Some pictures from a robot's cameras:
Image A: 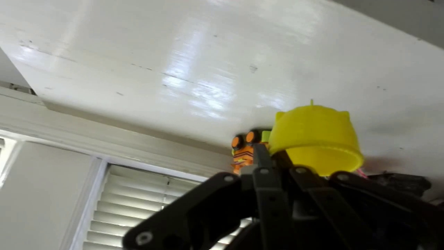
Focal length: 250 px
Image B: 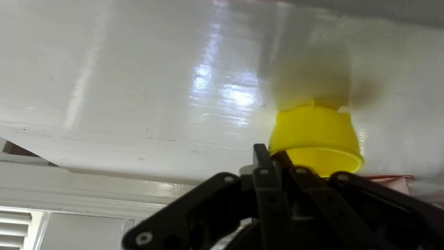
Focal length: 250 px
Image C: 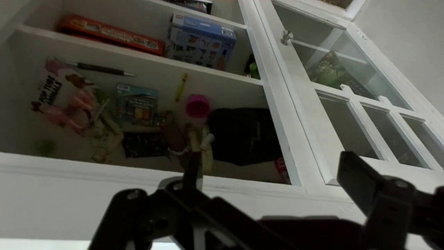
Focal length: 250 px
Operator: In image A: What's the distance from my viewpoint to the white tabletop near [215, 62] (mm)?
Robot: Its depth is about 304 millimeters.
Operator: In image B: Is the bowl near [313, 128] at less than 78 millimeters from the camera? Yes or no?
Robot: No
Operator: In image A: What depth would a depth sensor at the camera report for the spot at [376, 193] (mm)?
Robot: Roughly 108 millimeters.
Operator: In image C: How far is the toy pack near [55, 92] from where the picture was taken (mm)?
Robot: The camera is 568 millimeters from the toy pack near [55, 92].
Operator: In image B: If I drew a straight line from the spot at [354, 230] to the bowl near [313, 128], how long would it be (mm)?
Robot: My estimate is 84 millimeters.
